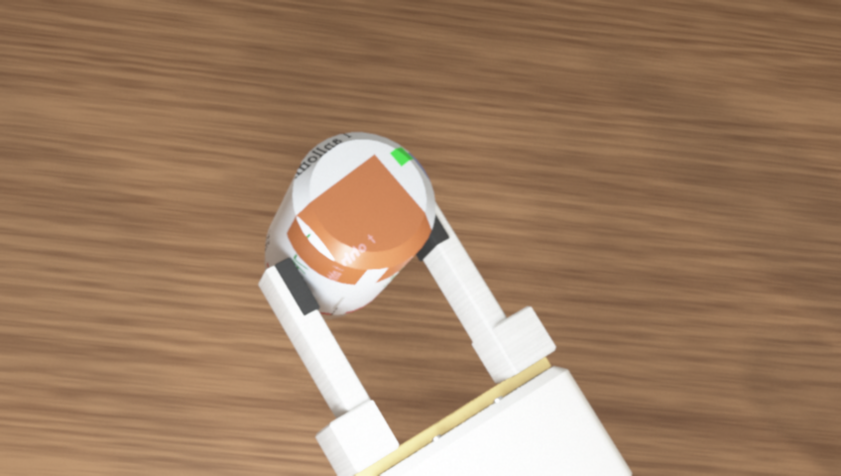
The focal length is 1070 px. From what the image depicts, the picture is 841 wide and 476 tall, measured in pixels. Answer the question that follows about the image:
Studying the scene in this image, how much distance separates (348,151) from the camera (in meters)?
0.453

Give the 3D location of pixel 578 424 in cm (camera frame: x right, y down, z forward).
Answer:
(7.0, 8.3, 47.6)

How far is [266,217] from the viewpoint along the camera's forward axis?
72.5cm

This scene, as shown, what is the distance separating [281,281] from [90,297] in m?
0.268

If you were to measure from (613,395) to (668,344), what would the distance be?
56 millimetres

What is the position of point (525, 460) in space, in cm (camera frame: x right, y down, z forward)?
(4.5, 9.6, 46.3)

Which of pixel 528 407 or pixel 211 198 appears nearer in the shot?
pixel 528 407

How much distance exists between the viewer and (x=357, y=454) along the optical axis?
446mm

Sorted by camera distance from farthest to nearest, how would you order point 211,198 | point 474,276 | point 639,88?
point 639,88 → point 211,198 → point 474,276

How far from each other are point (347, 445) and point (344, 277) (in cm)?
7.1

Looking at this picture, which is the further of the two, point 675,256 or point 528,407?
point 675,256

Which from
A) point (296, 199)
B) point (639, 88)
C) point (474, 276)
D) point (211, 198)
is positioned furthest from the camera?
point (639, 88)

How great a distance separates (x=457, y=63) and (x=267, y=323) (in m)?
0.246

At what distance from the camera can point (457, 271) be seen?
491 millimetres

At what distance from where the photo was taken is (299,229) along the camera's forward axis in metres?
0.445

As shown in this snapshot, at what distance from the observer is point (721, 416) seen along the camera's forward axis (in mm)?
713

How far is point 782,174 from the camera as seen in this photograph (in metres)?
0.797

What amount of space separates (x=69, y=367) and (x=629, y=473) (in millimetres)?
365

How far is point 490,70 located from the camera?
798mm

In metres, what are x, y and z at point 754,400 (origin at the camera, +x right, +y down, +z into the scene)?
(0.225, 0.109, 0.721)

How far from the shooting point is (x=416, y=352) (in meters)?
0.701

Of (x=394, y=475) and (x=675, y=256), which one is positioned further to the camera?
(x=675, y=256)

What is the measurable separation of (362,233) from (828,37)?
0.565 meters
